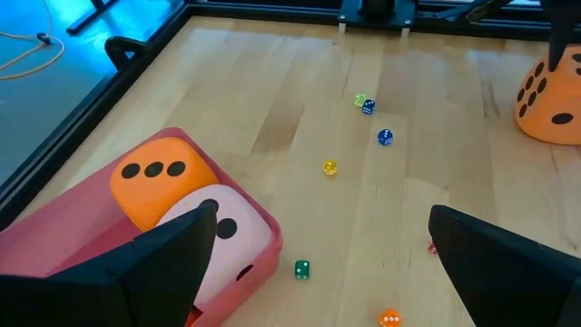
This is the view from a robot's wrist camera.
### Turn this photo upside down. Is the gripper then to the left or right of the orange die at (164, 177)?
left

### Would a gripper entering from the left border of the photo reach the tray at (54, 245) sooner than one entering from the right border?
yes

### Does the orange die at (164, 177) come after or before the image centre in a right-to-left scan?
after

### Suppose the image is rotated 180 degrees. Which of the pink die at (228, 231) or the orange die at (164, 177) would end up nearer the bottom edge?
the orange die

